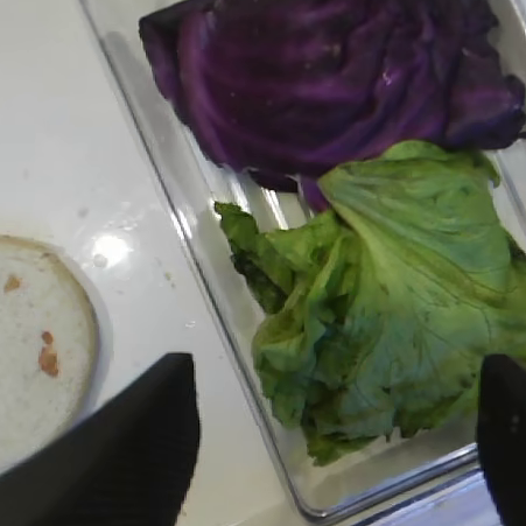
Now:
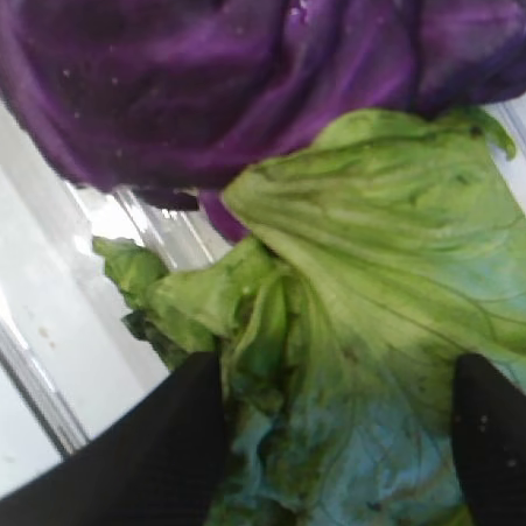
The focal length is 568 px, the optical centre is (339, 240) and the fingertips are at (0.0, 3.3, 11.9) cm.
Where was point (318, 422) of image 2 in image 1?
[360, 328]
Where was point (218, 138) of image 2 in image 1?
[323, 145]
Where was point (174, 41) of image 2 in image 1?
[311, 86]
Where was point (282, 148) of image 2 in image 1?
[360, 156]
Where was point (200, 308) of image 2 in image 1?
[291, 249]
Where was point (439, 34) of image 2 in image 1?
[461, 103]
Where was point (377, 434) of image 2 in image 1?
[395, 341]
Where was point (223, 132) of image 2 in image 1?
[327, 142]
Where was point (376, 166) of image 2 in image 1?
[415, 174]
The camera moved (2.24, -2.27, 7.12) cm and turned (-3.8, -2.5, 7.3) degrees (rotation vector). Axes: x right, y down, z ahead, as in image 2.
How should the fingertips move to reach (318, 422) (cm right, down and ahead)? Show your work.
Match in image 1: (360, 328)
Lens distortion: small
Corrected for the turn = (360, 328) rotated by (3.8, 2.5, -7.3) degrees = (393, 285)
Disparity in y = 285 - 422 = -137 px
Pixels from centre = 285 - 240 = 45 px
Depth = (focal length × move down - pixels from centre × move ahead) / disparity = (568 × (-2.27) - 45 × 7.12) / (-137) = (-1289.36 - 320.4) / (-137) = -1609.76 / (-137) = 11.8 cm
Right of the camera = (x - centre x) × depth / focal length = (318 - 339) × 11.8 / 568 = -0.4 cm
Down from the camera = (y - centre y) × depth / focal length = (422 - 240) × 11.8 / 568 = 3.8 cm
Offset = (right, down, depth) - fingertips = (-0.4, 3.8, 11.8) - (0.0, 3.3, 11.9) = (-0.4, 0.5, -0.1) cm
Between the fingers? yes
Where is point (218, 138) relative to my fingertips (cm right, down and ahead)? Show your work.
Match in image 1: (323, 145)
Lens distortion: small
Corrected for the turn = (323, 145) rotated by (3.8, 2.5, -7.3) degrees = (333, 107)
Disparity in x = 333 - 218 = 115 px
Pixels from centre = 333 - 339 = -6 px
Depth = (focal length × move right - pixels from centre × move ahead) / disparity = (568 × 2.24 - (-6) × 7.12) / 115 = (1272.32 - (-42.72)) / 115 = 1315.04 / 115 = 11.4 cm
Right of the camera = (x - centre x) × depth / focal length = (218 - 339) × 11.4 / 568 = -2.4 cm
Down from the camera = (y - centre y) × depth / focal length = (138 - 240) × 11.4 / 568 = -2.0 cm
Offset = (right, down, depth) - fingertips = (-2.4, -2.0, 11.4) - (0.0, 3.3, 11.9) = (-2.4, -5.3, -0.5) cm
Between the fingers? no
